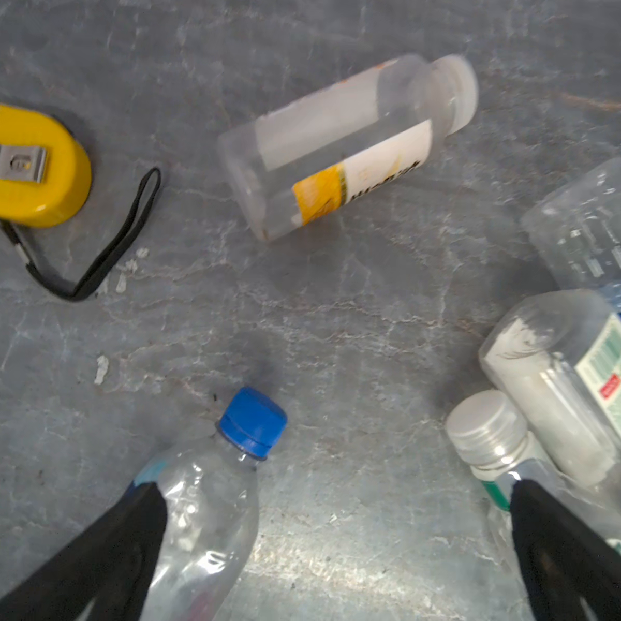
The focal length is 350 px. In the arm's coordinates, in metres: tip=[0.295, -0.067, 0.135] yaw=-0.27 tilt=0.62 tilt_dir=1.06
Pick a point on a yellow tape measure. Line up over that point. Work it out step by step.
Yellow tape measure: at (24, 167)
Where the gripper would land: (295, 421)
Gap right in the image ≈ -0.148 m
Gap up in the image ≈ 0.132 m
Image right, in the arm's axes = (cos(yaw), sin(yaw)) = (cos(-0.27), sin(-0.27)) = (0.964, -0.267)
Image up, in the arm's axes = (-sin(yaw), cos(yaw)) = (0.267, 0.964)
Move = gap right × image right + gap up × image up = -0.148 × (0.964, -0.267) + 0.132 × (0.267, 0.964) = (-0.107, 0.167) m
Target = tip + move = (0.295, -0.067) + (-0.107, 0.167) = (0.188, 0.100) m
Length of the move = √((-0.107)² + 0.167²) = 0.198 m
Lined up before the move (within 0.02 m)? 0.198 ≥ 0.02, so no
